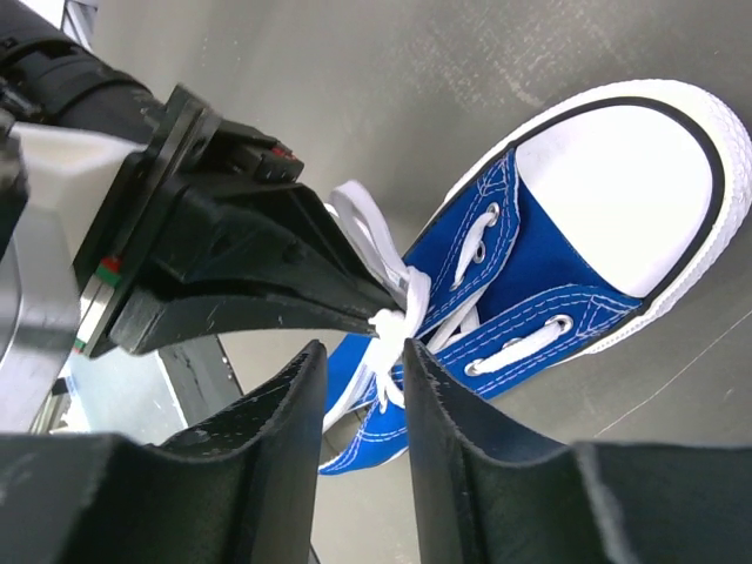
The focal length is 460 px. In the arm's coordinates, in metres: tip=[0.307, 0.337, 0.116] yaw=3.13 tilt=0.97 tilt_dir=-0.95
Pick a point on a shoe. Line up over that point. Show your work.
Shoe: at (576, 234)
Going straight down, the gripper lands at: (448, 322)
Gap right in the image ≈ 0.047 m
Gap up in the image ≈ 0.038 m
Image right, in the arm's axes = (cos(yaw), sin(yaw)) = (cos(3.13), sin(3.13)) = (-1.000, 0.012)
Image up, in the arm's axes = (-sin(yaw), cos(yaw)) = (-0.012, -1.000)
Move = gap right × image right + gap up × image up = 0.047 × (-1.000, 0.012) + 0.038 × (-0.012, -1.000) = (-0.047, -0.037) m
New position = tip + move = (0.307, 0.337) + (-0.047, -0.037) = (0.260, 0.300) m
Distance to move = √((-0.047)² + (-0.037)²) = 0.060 m
Lined up to begin with (within 0.02 m)? 0.060 ≥ 0.02, so no
